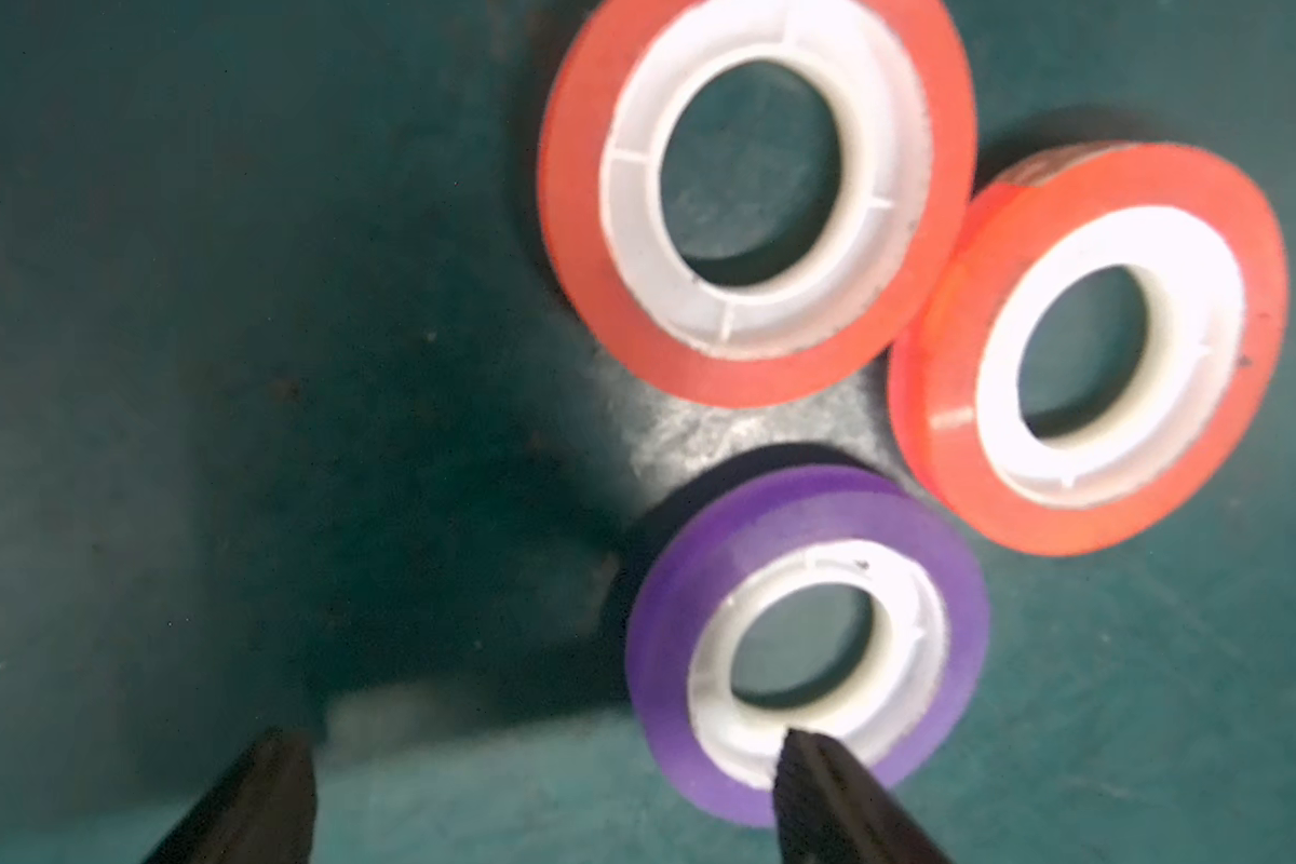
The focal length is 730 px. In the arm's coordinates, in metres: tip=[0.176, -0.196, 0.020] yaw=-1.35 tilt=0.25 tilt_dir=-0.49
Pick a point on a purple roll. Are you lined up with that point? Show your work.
Purple roll: pixel (676, 611)
Spot straight below the gripper: (537, 720)
Gap right in the picture ≈ 0.018 m
Gap up in the picture ≈ 0.018 m
Picture right, in the arm's axes = (cos(yaw), sin(yaw)) = (cos(-1.35), sin(-1.35)) = (0.219, -0.976)
Picture up, in the arm's axes = (-sin(yaw), cos(yaw)) = (0.976, 0.219)
Move = gap right × picture right + gap up × picture up = 0.018 × (0.219, -0.976) + 0.018 × (0.976, 0.219) = (0.022, -0.014) m
Goal = tip + move = (0.176, -0.196) + (0.022, -0.014) = (0.198, -0.210) m
Distance to move = √(0.022² + (-0.014)²) = 0.026 m
Lined up (within 0.02 m)? 0.026 ≥ 0.02, so no
